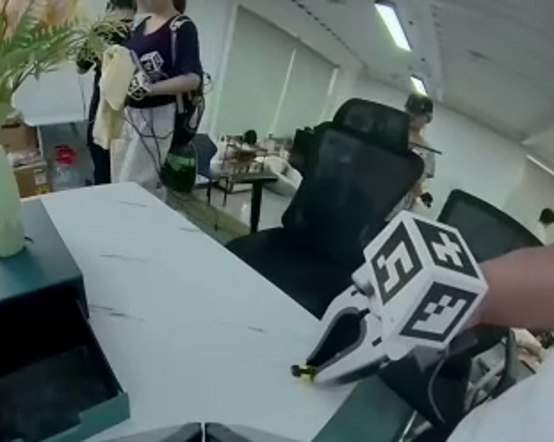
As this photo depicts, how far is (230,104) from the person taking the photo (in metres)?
3.855

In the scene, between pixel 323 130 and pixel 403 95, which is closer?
pixel 323 130

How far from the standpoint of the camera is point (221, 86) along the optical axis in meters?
3.512

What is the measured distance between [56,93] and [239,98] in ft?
8.313

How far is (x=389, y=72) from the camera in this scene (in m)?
5.194

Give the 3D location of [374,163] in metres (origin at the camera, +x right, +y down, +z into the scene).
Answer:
(0.429, -0.260, 1.232)

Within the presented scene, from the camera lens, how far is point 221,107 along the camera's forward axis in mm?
3733

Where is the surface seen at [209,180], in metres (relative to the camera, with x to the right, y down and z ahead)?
(-0.896, -0.569, 3.661)

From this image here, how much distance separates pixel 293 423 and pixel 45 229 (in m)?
0.399

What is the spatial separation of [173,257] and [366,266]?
1.014 ft

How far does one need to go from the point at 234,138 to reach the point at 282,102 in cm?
126.7

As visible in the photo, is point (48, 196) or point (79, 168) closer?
point (48, 196)

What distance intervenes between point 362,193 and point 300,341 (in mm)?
1016

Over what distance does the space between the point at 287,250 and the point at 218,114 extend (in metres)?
3.062

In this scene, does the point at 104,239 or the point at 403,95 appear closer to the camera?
the point at 104,239

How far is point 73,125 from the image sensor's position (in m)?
1.834

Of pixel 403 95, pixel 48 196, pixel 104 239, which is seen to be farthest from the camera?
pixel 403 95

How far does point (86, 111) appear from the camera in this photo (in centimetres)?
203.5

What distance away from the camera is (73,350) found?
210 mm

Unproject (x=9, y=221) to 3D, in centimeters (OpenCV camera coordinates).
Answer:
(-28.5, -1.8, 20.8)

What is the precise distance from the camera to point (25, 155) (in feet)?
4.821

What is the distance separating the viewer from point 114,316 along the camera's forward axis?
0.904 feet

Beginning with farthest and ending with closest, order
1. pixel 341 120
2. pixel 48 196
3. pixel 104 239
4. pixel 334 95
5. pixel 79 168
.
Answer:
pixel 334 95 > pixel 79 168 > pixel 341 120 > pixel 48 196 > pixel 104 239
